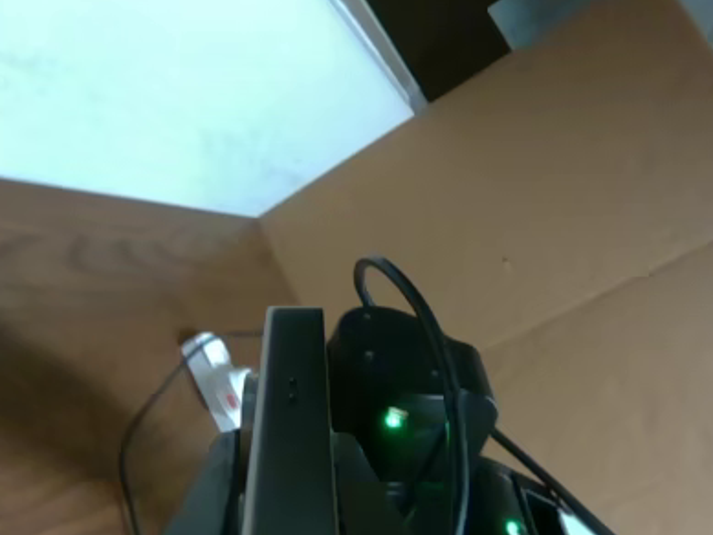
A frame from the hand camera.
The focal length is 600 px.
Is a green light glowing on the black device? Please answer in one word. Yes
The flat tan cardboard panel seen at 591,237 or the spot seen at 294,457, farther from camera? The more distant is the flat tan cardboard panel.
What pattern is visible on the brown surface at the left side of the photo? Wood grain
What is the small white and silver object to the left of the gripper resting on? The small white and silver object is on the brown wood-look surface.
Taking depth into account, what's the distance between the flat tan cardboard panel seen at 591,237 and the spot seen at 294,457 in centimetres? Somewhere around 95.4cm.
